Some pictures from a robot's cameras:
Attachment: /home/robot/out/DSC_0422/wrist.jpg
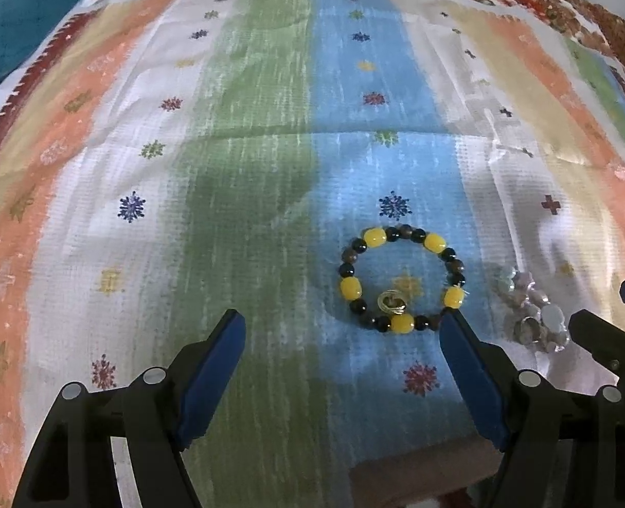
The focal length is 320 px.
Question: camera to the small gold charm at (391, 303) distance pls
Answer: approx. 18.7 centimetres

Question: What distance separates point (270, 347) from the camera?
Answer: approx. 17.2 centimetres

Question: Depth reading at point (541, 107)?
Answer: approx. 27.3 centimetres

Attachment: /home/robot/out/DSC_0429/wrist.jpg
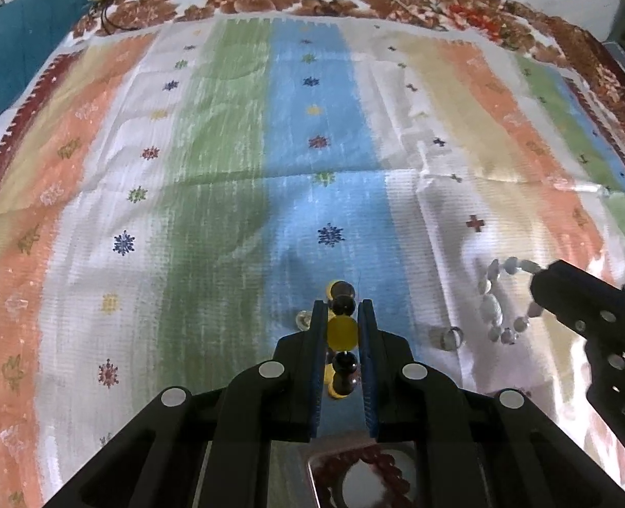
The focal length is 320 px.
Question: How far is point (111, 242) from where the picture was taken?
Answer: approx. 25.0 centimetres

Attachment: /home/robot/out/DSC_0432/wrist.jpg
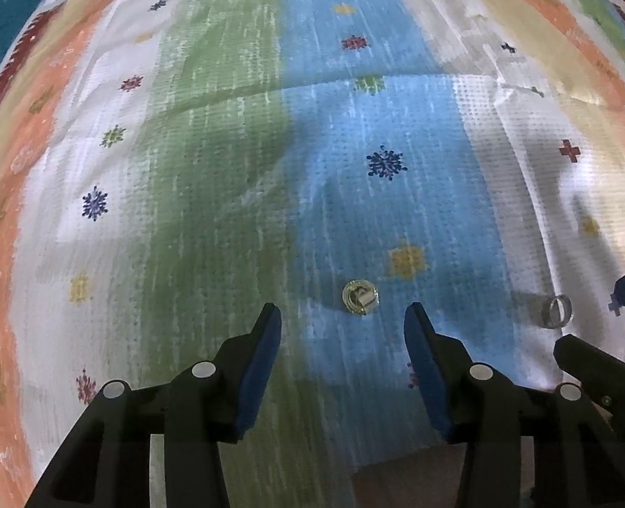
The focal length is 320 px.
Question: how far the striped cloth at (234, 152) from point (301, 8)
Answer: approx. 16.3 centimetres

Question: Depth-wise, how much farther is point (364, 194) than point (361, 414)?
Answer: approx. 3.1 centimetres

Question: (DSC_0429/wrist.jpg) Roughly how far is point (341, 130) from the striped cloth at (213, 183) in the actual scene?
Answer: approx. 15.2 centimetres

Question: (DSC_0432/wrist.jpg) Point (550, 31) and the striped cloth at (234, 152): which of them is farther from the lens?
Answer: point (550, 31)

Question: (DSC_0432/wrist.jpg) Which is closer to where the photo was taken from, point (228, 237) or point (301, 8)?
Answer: point (228, 237)

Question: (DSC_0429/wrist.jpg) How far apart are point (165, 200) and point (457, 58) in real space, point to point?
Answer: approx. 54.8 centimetres

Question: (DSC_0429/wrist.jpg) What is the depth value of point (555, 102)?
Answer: approx. 45.4 centimetres

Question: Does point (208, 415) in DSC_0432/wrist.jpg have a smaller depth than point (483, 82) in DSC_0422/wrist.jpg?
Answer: yes

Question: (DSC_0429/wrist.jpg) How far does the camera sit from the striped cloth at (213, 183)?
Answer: approx. 29.1 centimetres

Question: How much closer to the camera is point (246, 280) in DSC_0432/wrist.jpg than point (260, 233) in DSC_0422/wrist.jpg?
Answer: 4.2 centimetres

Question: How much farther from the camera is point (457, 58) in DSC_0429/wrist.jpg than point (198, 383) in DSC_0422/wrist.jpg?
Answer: 38.4 centimetres

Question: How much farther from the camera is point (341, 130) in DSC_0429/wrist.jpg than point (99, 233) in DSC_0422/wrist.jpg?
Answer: 14.3 centimetres

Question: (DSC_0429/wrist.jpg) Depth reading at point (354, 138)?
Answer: approx. 32.8 centimetres

